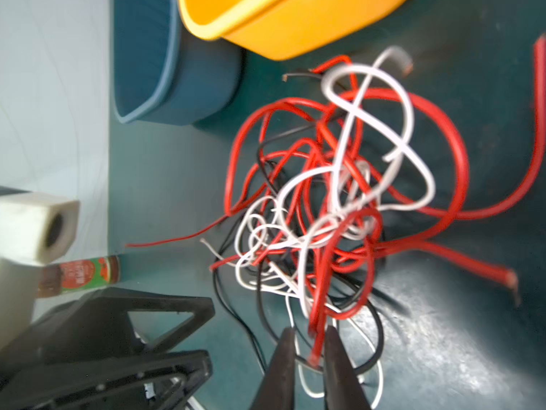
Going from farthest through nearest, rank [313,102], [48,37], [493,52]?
1. [48,37]
2. [313,102]
3. [493,52]

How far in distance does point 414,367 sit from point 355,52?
173 mm

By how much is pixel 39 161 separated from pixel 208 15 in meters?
0.57

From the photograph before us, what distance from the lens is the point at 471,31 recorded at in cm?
9.9

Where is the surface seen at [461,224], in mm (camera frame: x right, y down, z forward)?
(90, 9, 103)

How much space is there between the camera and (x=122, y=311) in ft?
0.63

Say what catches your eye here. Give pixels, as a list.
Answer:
- red cable (320,312)

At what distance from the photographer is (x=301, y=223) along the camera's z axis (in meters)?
0.17

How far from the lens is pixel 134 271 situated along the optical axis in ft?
1.56

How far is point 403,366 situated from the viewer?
125 mm

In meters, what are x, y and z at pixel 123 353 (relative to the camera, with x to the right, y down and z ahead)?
(-0.103, 0.098, 0.191)

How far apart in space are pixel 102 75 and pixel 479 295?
2.527 ft

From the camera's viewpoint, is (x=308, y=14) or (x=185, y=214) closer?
(x=308, y=14)

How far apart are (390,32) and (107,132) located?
66.7 cm

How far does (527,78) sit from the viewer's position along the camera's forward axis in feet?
0.28

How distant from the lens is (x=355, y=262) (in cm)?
14.0

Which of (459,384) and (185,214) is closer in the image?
(459,384)

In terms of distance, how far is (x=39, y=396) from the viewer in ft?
0.38
